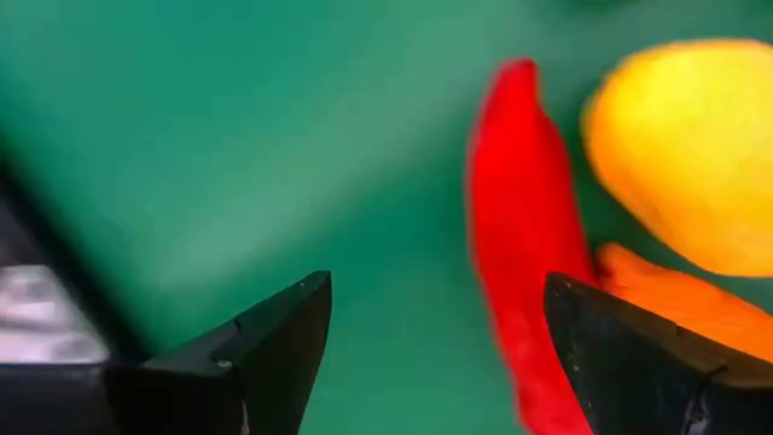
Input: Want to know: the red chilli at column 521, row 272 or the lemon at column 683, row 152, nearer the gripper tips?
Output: the red chilli
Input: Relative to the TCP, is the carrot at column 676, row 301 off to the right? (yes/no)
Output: yes
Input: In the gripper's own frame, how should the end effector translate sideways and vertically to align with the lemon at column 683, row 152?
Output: 2.6 inches right, then 1.5 inches up
